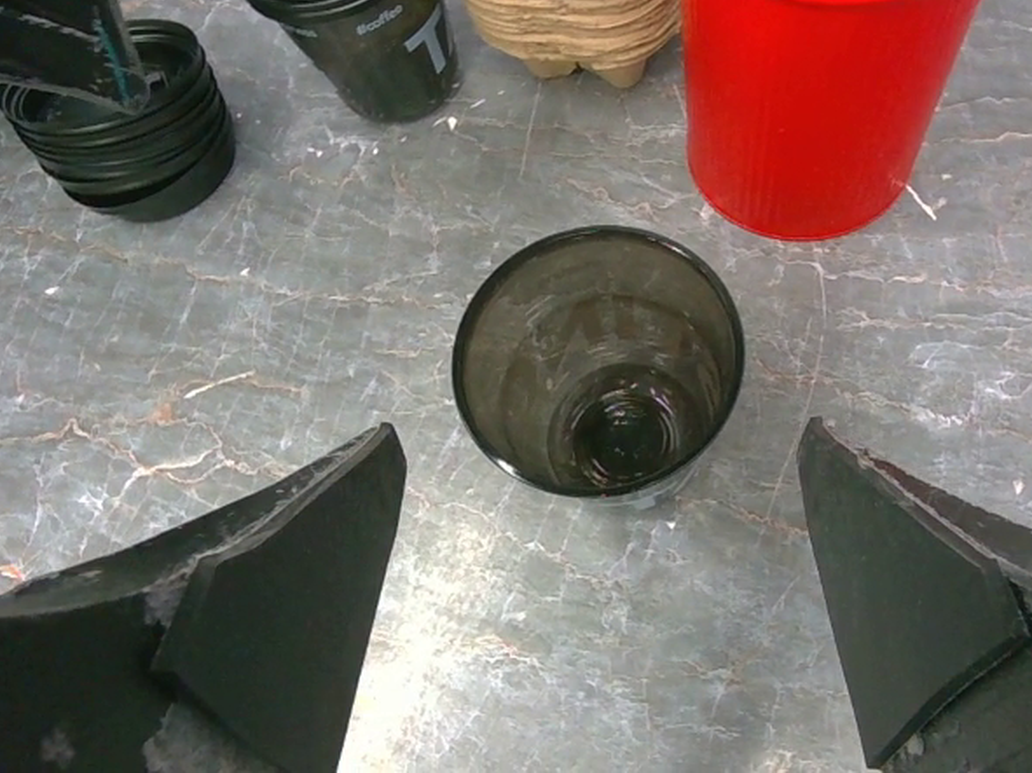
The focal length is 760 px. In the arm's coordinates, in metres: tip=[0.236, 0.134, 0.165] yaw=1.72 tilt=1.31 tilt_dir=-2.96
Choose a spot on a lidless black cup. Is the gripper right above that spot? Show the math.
Lidless black cup: pixel (598, 353)
Going straight down, the gripper lands at: (654, 566)
Offset right in the picture ≈ -0.019 m
Offset up in the picture ≈ 0.081 m
Picture right, in the arm's axes = (cos(yaw), sin(yaw)) = (cos(1.72), sin(1.72)) = (-0.149, 0.989)
Picture up, in the arm's axes = (-sin(yaw), cos(yaw)) = (-0.989, -0.149)
Move = offset right · picture right + offset up · picture up = -0.019 · (-0.149, 0.989) + 0.081 · (-0.989, -0.149) = (-0.077, -0.031) m
New position = tip + move = (0.236, 0.134) + (-0.077, -0.031) = (0.159, 0.103) m
Distance to move = √((-0.077)² + (-0.031)²) = 0.083 m
Lined up (within 0.02 m)? 0.083 ≥ 0.02, so no
